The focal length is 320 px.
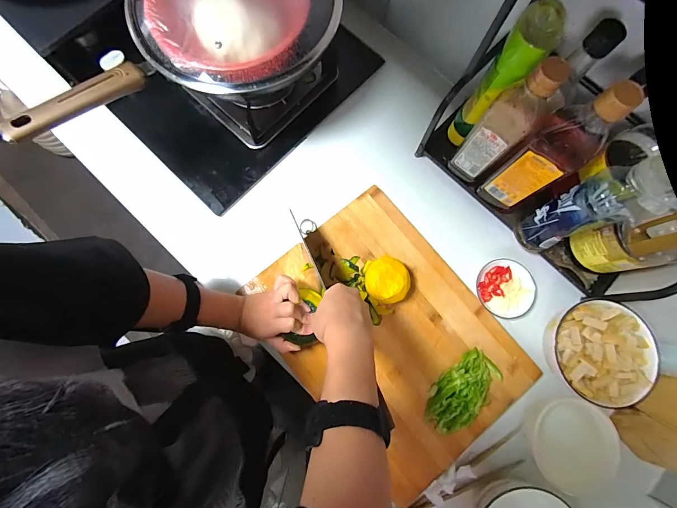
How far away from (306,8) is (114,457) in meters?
0.55

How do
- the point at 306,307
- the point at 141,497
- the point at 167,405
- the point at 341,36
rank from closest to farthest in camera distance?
1. the point at 141,497
2. the point at 167,405
3. the point at 306,307
4. the point at 341,36

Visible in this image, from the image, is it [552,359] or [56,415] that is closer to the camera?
[56,415]

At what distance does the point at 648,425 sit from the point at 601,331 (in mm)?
157

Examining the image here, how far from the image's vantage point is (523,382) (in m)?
0.51

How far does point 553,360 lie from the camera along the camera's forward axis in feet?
1.58

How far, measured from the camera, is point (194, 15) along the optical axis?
1.516ft

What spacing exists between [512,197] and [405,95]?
269 mm

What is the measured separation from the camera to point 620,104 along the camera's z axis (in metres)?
0.32

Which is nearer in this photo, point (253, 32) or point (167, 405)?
point (167, 405)

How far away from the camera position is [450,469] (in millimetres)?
485

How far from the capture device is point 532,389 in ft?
1.70

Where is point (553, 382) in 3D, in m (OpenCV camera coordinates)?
(0.343, 0.206, 0.508)

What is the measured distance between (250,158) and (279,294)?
0.28m

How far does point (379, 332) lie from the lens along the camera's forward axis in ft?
1.69

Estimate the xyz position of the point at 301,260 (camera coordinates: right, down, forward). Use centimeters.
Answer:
(-6.3, 1.1, 53.5)

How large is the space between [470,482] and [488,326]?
240 mm

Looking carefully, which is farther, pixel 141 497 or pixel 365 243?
pixel 365 243

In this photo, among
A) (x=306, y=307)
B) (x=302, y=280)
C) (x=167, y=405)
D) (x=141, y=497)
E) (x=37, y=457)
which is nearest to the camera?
(x=37, y=457)

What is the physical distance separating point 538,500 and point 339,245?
0.49 metres

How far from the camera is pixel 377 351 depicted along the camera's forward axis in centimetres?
50.8

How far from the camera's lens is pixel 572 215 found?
430mm

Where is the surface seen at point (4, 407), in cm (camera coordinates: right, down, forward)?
(-17.9, 8.2, 17.0)
